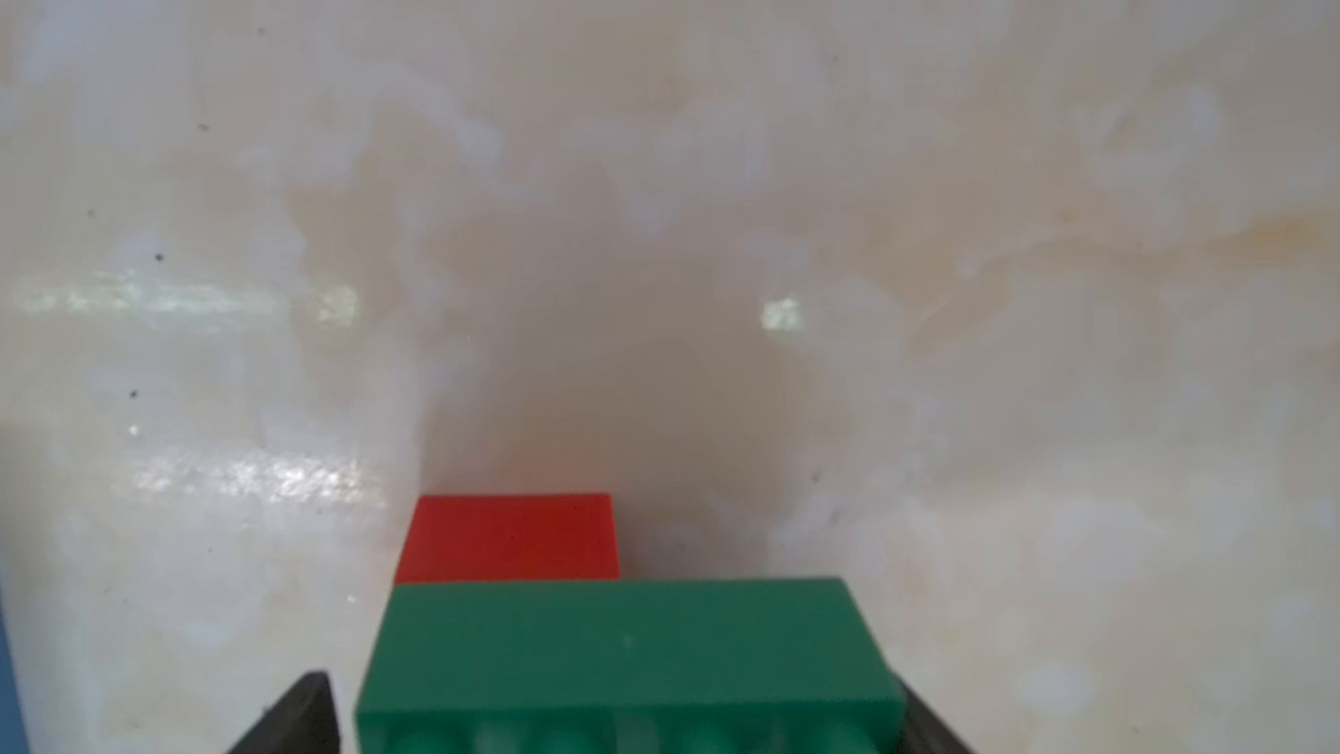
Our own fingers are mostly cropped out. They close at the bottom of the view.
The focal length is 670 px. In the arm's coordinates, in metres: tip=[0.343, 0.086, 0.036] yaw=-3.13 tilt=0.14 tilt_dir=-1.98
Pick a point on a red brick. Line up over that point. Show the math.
Red brick: pixel (509, 536)
Going straight down, the gripper lands at: (601, 725)
Gap right in the picture ≈ -0.014 m
Gap up in the picture ≈ 0.019 m
Picture right, in the arm's axes = (cos(yaw), sin(yaw)) = (cos(-3.13), sin(-3.13)) = (-1.000, -0.012)
Picture up, in the arm's axes = (-sin(yaw), cos(yaw)) = (0.012, -1.000)
Move = gap right · picture right + gap up · picture up = -0.014 · (-1.000, -0.012) + 0.019 · (0.012, -1.000) = (0.014, -0.019) m
Target = tip + move = (0.343, 0.086) + (0.014, -0.019) = (0.357, 0.067) m
Length of the move = √(0.014² + (-0.019)²) = 0.024 m
Lined up before moving (within 0.02 m)? 0.024 ≥ 0.02, so no
